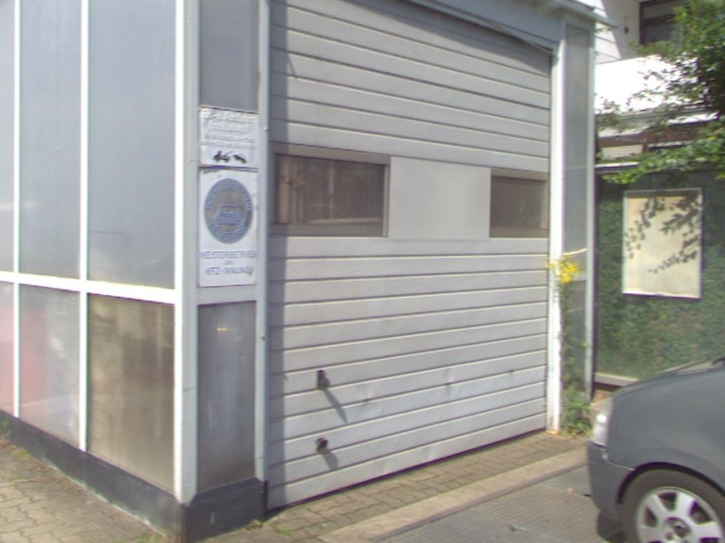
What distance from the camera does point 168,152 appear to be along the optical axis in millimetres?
3648

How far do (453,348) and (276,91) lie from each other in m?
2.25

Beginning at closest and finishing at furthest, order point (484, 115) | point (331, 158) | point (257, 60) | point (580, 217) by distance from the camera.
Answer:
point (257, 60) → point (331, 158) → point (484, 115) → point (580, 217)

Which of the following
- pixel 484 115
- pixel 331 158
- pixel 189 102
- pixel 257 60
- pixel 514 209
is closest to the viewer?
pixel 189 102

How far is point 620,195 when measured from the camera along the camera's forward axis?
22.5ft

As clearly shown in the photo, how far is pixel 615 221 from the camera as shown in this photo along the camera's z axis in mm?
6883

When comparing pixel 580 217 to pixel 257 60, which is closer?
pixel 257 60

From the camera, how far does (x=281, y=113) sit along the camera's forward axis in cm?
405

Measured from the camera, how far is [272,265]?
4045 mm

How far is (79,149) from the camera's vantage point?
4.35m

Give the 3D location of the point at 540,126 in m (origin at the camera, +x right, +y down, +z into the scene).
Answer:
(1.39, -1.12, 6.03)

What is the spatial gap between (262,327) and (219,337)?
1.00 ft

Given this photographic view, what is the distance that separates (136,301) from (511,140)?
3190mm

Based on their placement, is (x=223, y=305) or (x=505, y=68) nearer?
(x=223, y=305)

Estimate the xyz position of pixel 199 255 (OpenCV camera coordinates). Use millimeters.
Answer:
(-822, -77, 3622)

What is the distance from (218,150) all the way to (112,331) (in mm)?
1288

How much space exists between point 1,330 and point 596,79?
5.24 metres

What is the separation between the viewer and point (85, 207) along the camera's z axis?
420 centimetres

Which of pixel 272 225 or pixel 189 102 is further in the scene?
pixel 272 225

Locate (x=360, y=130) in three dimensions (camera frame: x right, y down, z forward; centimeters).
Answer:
(-2, -83, 451)

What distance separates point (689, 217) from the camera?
6.39 m

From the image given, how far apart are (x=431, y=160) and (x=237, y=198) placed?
1.76 m

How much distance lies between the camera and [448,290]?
524 centimetres
